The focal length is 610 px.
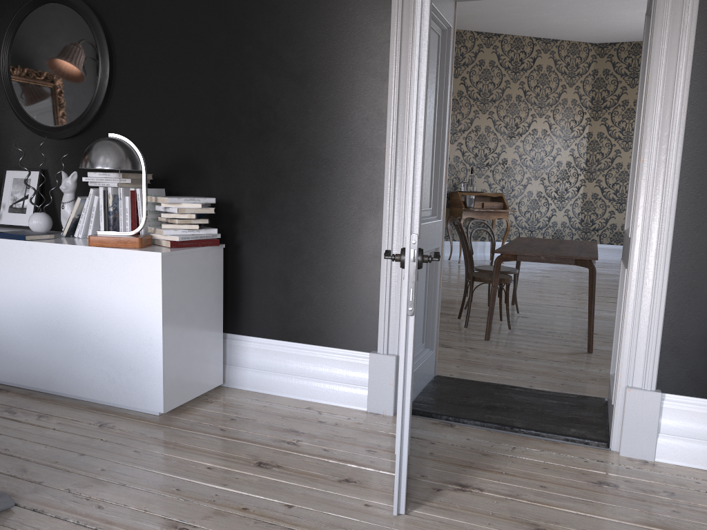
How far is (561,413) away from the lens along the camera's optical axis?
342 centimetres

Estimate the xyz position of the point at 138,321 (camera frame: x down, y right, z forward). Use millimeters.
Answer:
(231, -1109, 3158)

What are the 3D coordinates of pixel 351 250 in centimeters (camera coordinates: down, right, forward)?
(-15, -1, 339)

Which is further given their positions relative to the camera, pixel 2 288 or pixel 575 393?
pixel 575 393

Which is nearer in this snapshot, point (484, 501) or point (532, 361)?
point (484, 501)

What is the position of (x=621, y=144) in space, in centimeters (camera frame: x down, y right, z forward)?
(-238, 481, 1098)

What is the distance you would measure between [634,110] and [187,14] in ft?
31.2

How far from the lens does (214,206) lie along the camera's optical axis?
3.67m

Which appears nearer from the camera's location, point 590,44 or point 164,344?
point 164,344

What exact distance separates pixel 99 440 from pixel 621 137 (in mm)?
10578

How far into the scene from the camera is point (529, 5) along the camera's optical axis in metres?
8.83

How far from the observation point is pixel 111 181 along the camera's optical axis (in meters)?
3.50

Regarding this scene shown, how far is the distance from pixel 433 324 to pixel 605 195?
854 cm

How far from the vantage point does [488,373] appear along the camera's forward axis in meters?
4.20

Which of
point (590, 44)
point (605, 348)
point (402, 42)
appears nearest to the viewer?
point (402, 42)

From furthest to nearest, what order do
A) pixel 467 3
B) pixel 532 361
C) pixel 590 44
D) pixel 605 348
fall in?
1. pixel 590 44
2. pixel 467 3
3. pixel 605 348
4. pixel 532 361

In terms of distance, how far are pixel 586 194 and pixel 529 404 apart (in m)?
8.74

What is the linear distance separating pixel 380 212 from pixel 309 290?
621 mm

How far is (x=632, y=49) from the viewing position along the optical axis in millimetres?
10741

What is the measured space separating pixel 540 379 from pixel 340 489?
6.79ft

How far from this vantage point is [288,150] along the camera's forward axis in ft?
11.3

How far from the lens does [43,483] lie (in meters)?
2.50

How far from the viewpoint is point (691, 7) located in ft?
8.65
